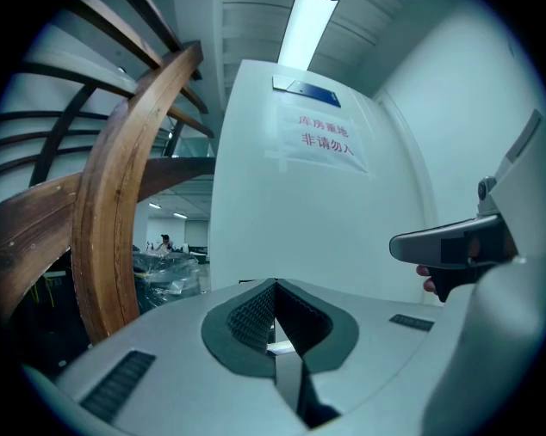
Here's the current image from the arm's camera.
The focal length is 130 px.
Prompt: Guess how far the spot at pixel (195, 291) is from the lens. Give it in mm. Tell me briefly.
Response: Roughly 850 millimeters.

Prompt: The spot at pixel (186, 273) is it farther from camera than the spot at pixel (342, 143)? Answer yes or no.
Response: yes

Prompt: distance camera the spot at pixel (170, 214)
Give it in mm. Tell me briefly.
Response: Roughly 3254 millimeters.

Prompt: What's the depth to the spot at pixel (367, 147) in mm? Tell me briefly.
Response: Maybe 371 millimeters.

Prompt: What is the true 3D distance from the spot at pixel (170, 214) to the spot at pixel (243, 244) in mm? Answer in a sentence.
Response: The distance is about 4235 millimeters.

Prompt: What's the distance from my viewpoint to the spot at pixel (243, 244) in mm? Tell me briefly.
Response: Close to 246 millimeters.

